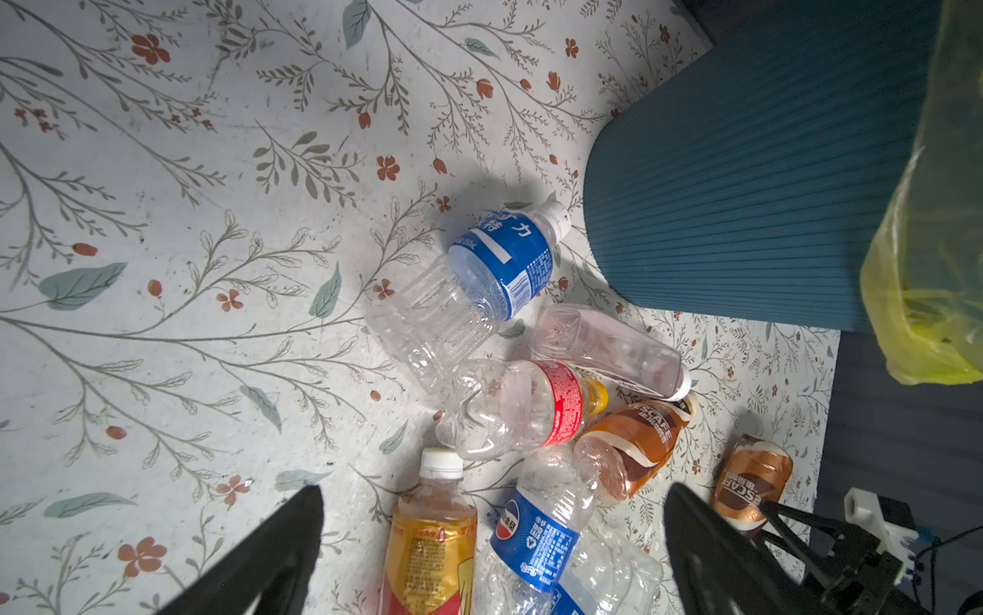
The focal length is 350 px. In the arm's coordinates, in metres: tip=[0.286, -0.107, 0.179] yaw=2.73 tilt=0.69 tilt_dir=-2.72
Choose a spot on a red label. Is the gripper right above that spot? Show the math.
Red label: at (568, 411)
Spot straight below the gripper: (371, 392)
Gap right in the image ≈ 0.128 m
Gap up in the image ≈ -0.016 m
Image right, in the arm's axes = (cos(yaw), sin(yaw)) = (cos(2.73), sin(2.73)) = (-0.916, 0.400)
Image up, in the arm's axes = (-sin(yaw), cos(yaw)) = (-0.400, -0.916)
Move = gap right × image right + gap up × image up = 0.128 × (-0.916, 0.400) + (-0.016) × (-0.400, -0.916) = (-0.111, 0.066) m
Target = tip + move = (0.286, -0.107) + (-0.111, 0.066) = (0.175, -0.041) m
Length of the move = √((-0.111)² + 0.066²) = 0.129 m
Lined up (within 0.02 m)? 0.129 ≥ 0.02, so no
